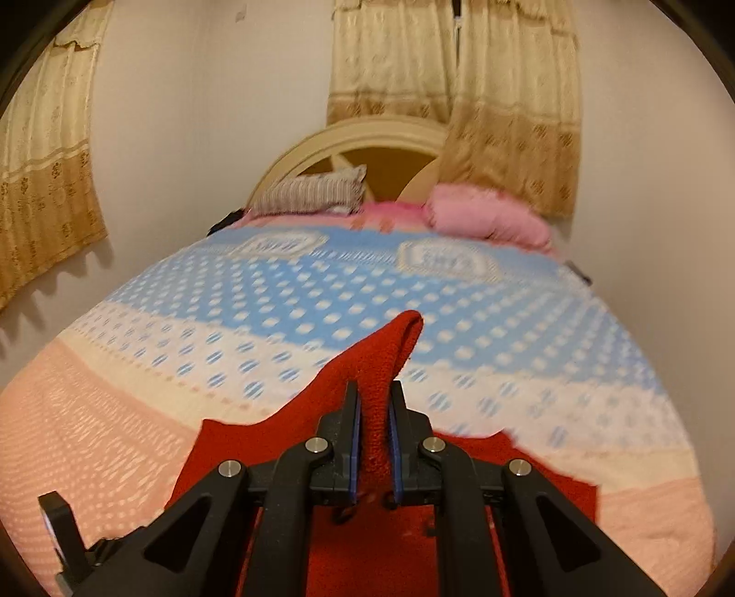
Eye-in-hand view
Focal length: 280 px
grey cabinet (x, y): Not in frame.
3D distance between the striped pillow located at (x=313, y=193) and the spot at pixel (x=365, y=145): 43.0 cm.
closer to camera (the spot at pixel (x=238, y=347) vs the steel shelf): Steel shelf not found.
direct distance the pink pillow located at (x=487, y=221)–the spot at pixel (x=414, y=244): 35.2 cm.
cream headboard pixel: (x=368, y=138)
